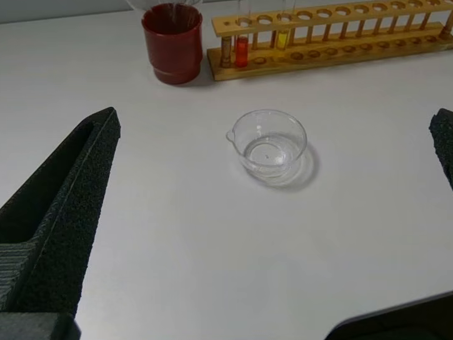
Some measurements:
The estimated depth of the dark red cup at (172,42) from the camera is 52.1 centimetres.
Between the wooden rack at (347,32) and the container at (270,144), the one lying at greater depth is the wooden rack.
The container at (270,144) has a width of 10.7 centimetres.
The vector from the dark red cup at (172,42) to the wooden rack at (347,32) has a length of 29.2 centimetres.
